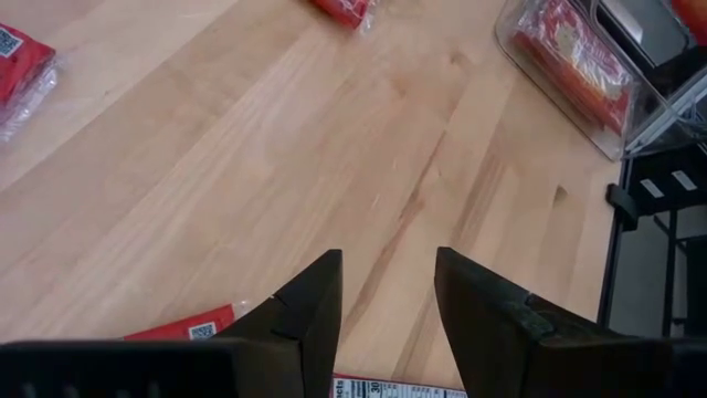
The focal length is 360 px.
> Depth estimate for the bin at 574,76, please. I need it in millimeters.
374 mm
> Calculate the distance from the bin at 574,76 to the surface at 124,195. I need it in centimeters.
42.0 cm
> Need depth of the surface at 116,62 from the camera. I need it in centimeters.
20.6 cm
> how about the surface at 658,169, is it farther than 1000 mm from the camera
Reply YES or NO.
NO
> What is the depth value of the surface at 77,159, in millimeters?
185 mm
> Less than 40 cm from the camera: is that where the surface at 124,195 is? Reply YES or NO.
YES
